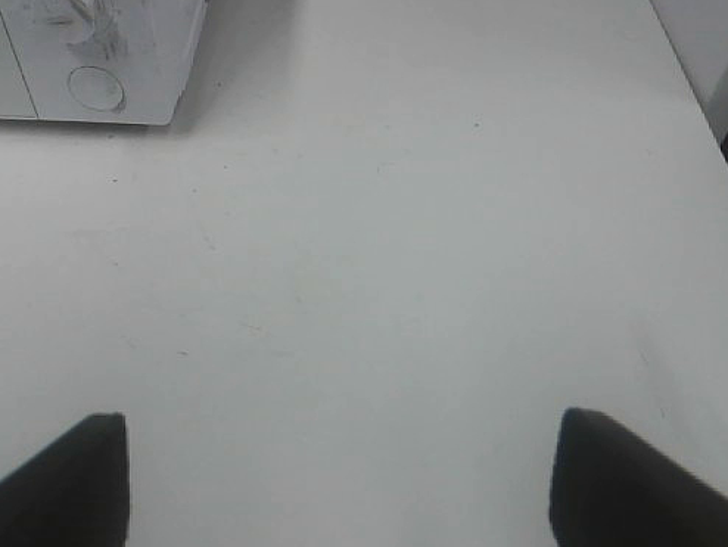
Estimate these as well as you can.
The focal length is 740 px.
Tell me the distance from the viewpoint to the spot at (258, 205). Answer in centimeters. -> 49.3
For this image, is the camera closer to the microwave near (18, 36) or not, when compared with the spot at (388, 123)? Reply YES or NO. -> YES
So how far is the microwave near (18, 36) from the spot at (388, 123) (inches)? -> 10.1
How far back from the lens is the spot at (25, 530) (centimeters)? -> 8.2
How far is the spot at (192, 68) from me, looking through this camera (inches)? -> 23.1
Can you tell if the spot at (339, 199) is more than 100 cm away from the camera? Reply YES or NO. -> NO
